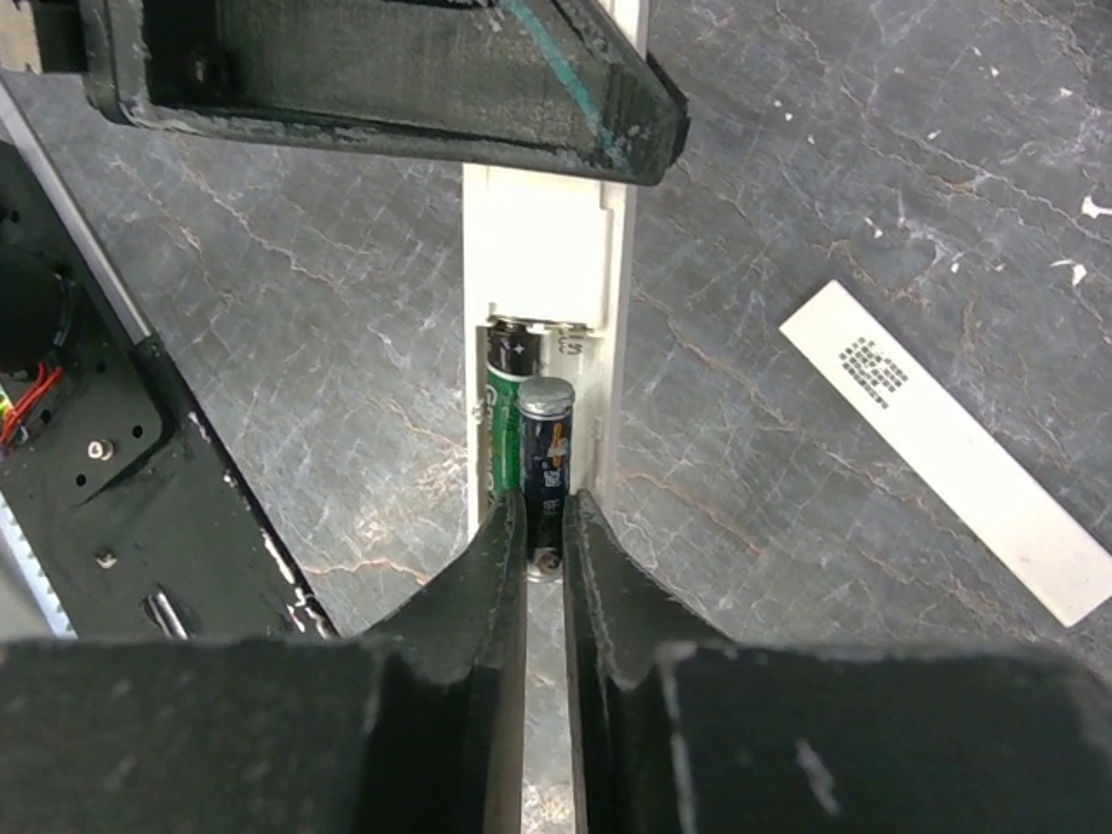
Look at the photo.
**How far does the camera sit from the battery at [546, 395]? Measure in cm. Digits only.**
14.0

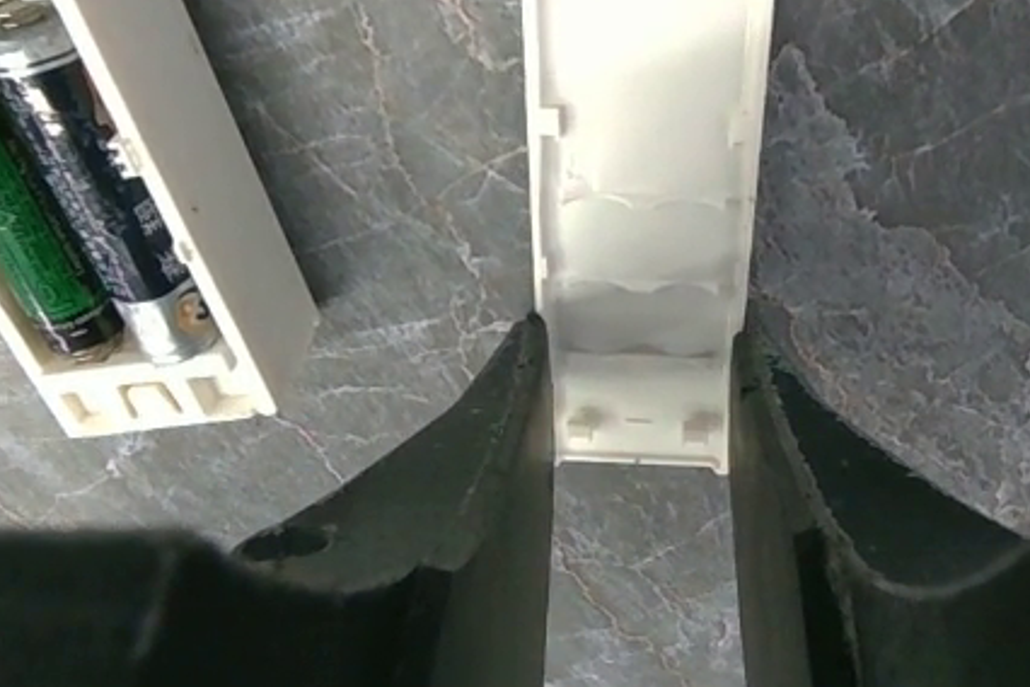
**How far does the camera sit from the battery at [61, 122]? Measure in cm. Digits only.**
10.9

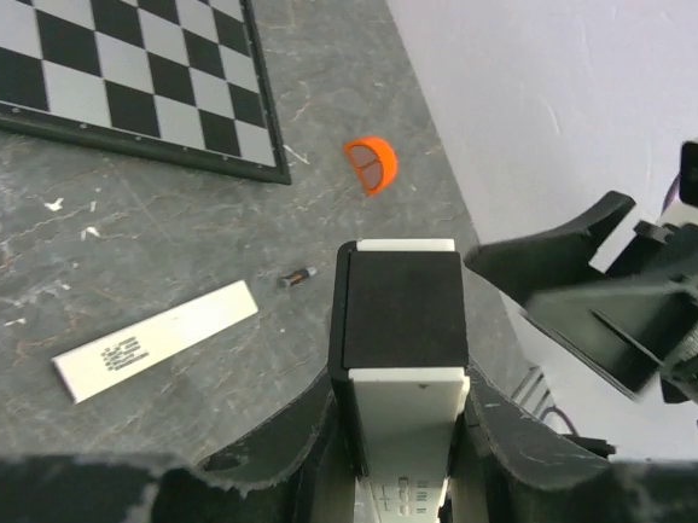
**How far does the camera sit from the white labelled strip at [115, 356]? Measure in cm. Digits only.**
31.3

